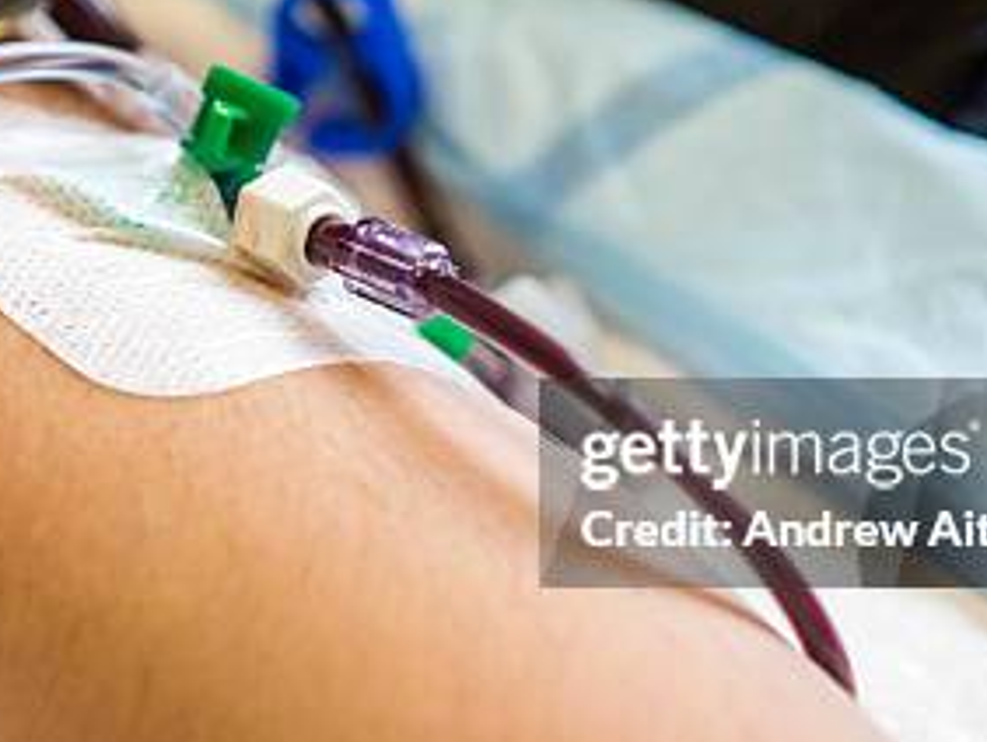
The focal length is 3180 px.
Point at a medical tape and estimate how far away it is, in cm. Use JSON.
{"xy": [106, 250], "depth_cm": 34.7}
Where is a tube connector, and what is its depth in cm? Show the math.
Position in the image: (383, 260)
Edges: (309, 232), (453, 278)
Apparent span = sqrt((453 - 309)^2 + (278 - 232)^2) = 151 px
True span ≈ 1.6 cm
Distance from the camera = focal length * true span / apparent span = 3180 * 1.6 / 151 = 33.7 cm
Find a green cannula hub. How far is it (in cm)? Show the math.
Position in the image: (236, 127)
Edges: (222, 197), (253, 78)
Apparent span = sqrt((253 - 222)^2 + (197 - 78)^2) = 123 px
True span ≈ 1.4 cm
Distance from the camera = focal length * true span / apparent span = 3180 * 1.4 / 123 = 36.2 cm
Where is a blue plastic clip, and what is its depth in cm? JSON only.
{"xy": [348, 64], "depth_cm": 47.4}
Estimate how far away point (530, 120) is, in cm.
48.0
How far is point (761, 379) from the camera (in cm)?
43.8
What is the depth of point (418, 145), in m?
0.487
